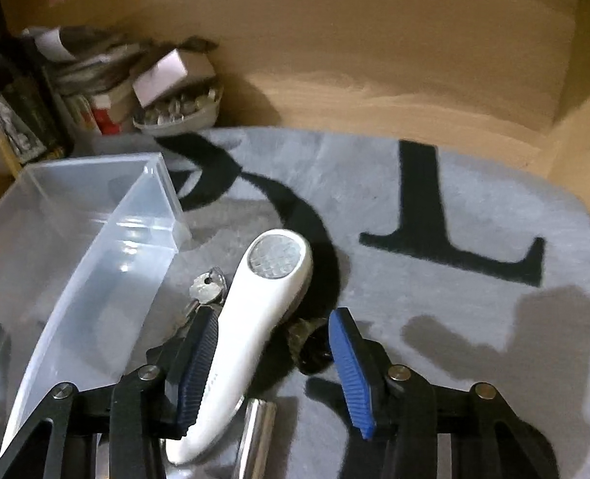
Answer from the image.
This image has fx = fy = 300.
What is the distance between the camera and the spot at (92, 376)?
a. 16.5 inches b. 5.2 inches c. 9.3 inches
b
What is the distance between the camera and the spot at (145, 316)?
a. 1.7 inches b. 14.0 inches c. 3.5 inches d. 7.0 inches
d
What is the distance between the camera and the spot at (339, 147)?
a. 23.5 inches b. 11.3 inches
b
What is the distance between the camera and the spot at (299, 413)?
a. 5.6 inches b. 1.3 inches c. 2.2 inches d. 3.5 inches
a
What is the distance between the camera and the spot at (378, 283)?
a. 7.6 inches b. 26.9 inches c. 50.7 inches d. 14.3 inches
a
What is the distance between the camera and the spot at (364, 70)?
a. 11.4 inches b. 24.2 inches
a
